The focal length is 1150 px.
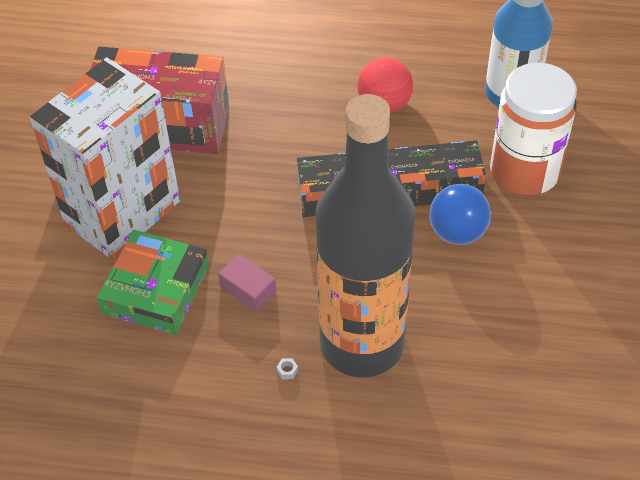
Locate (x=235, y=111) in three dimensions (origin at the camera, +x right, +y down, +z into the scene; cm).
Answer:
(-8.8, -13.3, 119.2)

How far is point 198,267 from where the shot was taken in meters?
1.045

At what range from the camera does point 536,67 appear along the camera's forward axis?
1.054 metres

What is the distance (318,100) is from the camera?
3.934 ft

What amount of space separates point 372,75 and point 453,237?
0.652 feet

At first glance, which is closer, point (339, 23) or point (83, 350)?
point (83, 350)

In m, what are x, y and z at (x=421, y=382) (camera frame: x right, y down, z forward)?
(0.088, 0.124, 1.000)

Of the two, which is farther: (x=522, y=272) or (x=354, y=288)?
(x=522, y=272)

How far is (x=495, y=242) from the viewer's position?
1087 millimetres

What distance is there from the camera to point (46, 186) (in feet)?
3.729

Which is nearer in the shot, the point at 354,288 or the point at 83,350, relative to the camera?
the point at 354,288

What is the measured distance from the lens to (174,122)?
3.694 feet

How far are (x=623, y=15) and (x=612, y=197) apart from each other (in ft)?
0.852

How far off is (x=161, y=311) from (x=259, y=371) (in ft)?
0.332

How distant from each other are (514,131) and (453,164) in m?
0.072

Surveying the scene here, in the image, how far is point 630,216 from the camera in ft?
3.618

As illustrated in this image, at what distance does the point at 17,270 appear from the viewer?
1077mm
